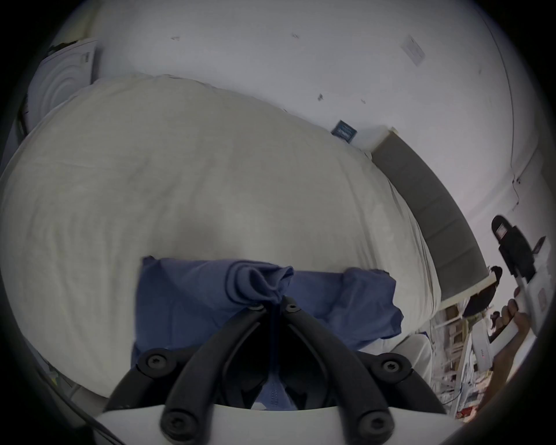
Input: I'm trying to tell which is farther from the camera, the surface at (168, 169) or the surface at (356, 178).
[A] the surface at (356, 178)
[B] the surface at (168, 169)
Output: A
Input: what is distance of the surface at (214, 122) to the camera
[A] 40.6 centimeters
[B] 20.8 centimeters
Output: A
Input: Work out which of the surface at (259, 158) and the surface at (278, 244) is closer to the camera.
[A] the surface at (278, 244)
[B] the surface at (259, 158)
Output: A
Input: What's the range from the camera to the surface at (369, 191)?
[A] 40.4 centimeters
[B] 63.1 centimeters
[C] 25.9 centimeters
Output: B
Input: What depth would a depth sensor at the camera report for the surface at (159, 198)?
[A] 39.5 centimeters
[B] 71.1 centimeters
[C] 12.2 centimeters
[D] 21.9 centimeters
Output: D
